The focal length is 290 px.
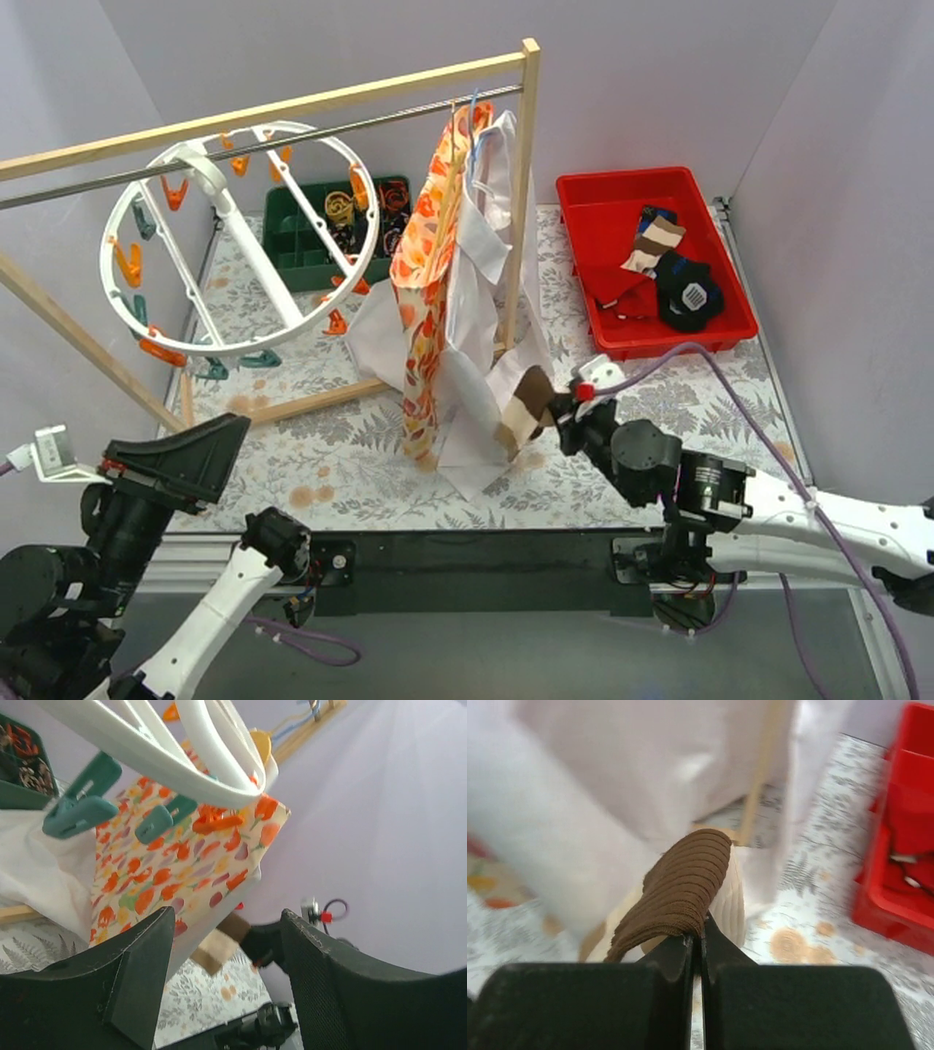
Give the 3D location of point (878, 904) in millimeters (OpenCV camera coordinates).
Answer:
(186, 28, 298)

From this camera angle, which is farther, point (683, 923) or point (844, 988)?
point (683, 923)

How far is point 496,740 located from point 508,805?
0.097ft

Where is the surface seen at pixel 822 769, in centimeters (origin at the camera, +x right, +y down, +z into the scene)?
(14.3, -12.8, 33.6)

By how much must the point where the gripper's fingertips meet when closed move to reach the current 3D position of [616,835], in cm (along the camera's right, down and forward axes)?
(-6.0, -5.0, 5.8)

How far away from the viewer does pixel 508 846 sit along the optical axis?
6.07 inches

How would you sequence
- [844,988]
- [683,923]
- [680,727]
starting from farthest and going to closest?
[680,727] → [683,923] → [844,988]

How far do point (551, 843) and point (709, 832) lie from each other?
0.297 ft

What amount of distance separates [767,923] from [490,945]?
34.2cm

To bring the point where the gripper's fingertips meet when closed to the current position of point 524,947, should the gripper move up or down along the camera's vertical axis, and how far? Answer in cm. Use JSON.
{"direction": "down", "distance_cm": 6.5}

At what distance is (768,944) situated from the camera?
353 mm

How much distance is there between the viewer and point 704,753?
238 millimetres

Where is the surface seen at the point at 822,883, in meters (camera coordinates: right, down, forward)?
(0.170, 0.008, 0.397)

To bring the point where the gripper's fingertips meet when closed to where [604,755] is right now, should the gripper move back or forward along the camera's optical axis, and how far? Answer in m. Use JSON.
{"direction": "forward", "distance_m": 0.044}

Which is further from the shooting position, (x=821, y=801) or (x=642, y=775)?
(x=821, y=801)

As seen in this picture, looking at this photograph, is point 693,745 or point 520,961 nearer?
point 693,745

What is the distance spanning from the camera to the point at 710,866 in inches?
4.94

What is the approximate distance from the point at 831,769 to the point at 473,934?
0.609 metres

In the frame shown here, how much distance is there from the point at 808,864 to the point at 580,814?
0.333m

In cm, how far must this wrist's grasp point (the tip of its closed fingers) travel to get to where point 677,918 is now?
4.6

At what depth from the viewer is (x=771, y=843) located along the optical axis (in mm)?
426

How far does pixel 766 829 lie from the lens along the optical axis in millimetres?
440

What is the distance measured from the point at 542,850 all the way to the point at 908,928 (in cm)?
36.8

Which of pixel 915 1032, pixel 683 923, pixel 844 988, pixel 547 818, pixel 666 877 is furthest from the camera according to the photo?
pixel 915 1032

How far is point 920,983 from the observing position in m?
0.333

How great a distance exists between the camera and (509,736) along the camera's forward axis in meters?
0.133

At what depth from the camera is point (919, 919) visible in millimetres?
289
